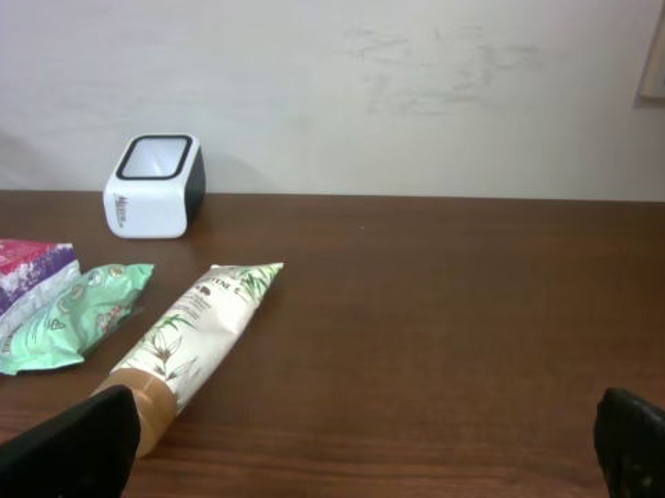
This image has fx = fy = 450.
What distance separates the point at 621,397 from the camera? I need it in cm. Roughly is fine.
8
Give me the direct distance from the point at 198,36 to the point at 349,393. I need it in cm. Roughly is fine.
46
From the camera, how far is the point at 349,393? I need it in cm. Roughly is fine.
32
